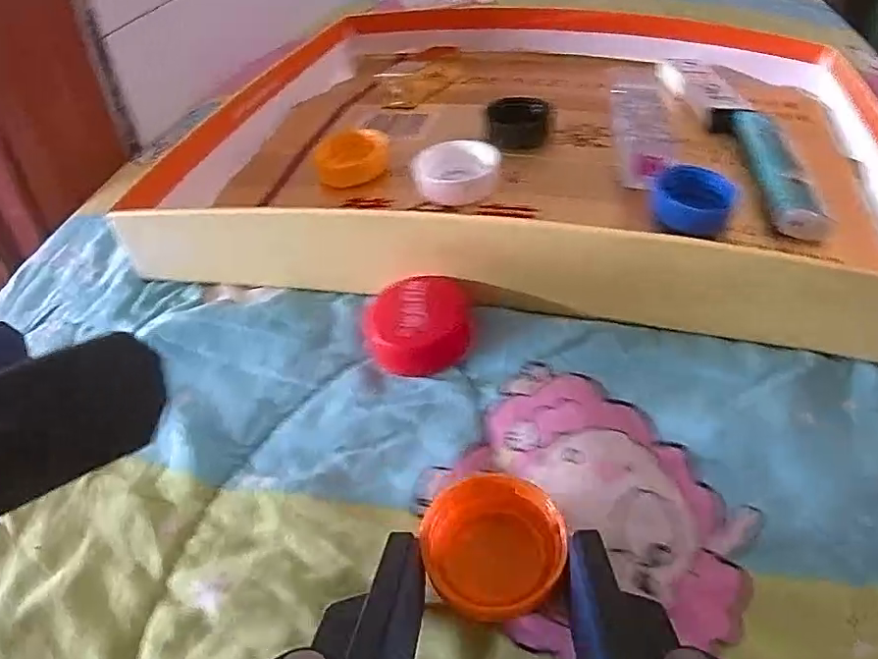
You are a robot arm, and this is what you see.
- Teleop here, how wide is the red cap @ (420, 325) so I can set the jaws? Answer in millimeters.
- 32mm wide.
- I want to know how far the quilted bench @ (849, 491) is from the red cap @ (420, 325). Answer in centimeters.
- 12.2cm
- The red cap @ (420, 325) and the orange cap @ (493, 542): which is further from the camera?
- The red cap is farther.
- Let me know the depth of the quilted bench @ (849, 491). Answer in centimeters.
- Looks like 13.4cm.
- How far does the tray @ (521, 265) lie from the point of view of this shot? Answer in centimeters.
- 16.6cm, roughly.
